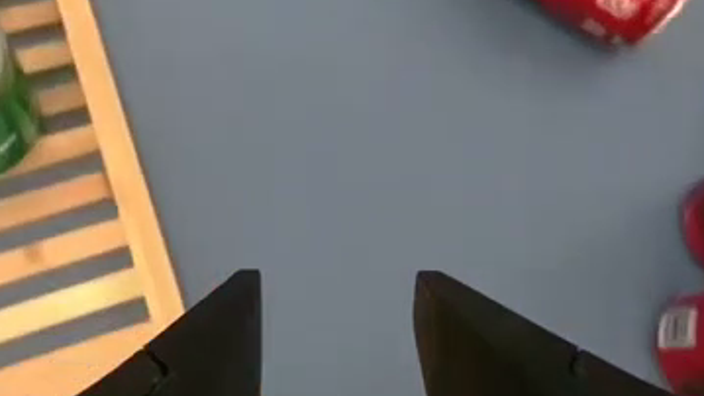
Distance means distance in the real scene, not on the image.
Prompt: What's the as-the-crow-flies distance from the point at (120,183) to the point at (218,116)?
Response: 6.9 cm.

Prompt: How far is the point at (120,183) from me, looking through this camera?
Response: 30.7 cm.

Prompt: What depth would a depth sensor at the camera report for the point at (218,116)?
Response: 34.7 cm.

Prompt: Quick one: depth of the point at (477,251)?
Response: 35.8 cm.

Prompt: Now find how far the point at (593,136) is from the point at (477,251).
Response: 10.9 cm.

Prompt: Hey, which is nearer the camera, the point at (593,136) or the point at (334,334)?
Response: The point at (334,334).

